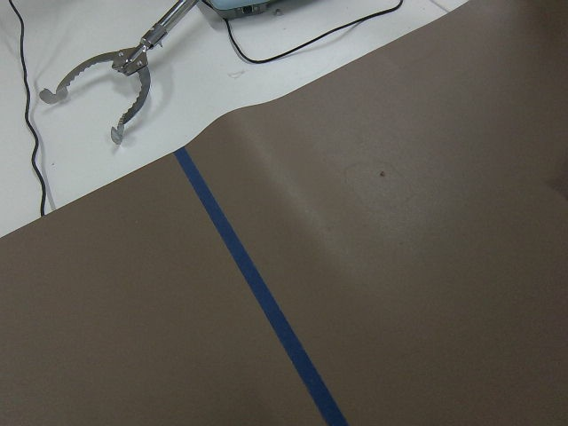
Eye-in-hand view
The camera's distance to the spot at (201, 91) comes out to 53.1 cm.
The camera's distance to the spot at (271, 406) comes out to 23.7 cm.
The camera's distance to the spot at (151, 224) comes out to 31.1 cm.
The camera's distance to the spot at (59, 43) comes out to 62.1 cm.
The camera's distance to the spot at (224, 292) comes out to 27.6 cm.
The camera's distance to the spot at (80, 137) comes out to 51.3 cm.
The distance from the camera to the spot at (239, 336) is 26.0 cm.
